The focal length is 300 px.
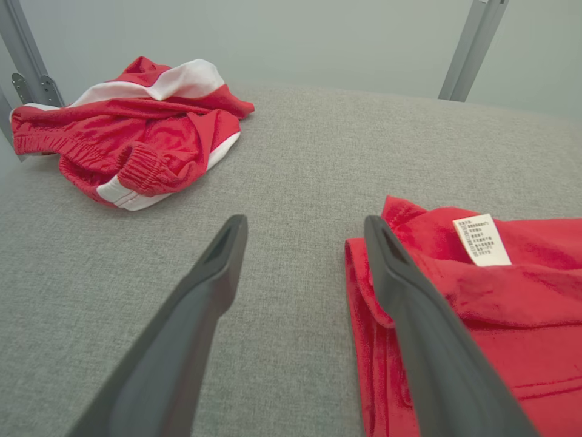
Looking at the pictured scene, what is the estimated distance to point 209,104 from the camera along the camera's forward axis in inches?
10.88

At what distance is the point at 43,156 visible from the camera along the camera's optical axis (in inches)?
10.34

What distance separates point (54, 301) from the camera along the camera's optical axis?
0.531 ft

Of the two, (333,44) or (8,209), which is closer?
(8,209)

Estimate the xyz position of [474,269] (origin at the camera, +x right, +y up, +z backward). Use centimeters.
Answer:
(8.3, -2.3, -13.2)

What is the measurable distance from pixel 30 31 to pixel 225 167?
2.491 ft

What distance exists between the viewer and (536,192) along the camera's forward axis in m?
0.238

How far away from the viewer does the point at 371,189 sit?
23.2 cm

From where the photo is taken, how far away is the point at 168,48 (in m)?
0.651

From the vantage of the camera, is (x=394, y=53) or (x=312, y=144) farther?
(x=394, y=53)

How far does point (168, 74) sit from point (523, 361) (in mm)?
318

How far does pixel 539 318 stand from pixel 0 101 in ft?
2.977

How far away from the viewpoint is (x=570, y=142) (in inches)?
12.45

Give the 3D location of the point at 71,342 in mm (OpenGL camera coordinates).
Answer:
(-110, -62, -149)

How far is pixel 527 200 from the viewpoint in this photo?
0.230m

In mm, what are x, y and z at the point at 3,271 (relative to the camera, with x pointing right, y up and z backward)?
(-172, -32, -174)

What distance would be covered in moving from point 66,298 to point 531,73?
911mm

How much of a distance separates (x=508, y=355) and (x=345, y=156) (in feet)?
0.594

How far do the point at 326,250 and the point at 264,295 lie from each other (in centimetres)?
4.9

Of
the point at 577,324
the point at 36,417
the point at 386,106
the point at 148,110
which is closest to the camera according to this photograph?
the point at 36,417

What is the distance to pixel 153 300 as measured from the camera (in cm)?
16.4

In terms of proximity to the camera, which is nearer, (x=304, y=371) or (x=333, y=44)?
(x=304, y=371)

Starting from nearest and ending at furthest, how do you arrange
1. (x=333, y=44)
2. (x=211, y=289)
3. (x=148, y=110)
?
(x=211, y=289)
(x=148, y=110)
(x=333, y=44)
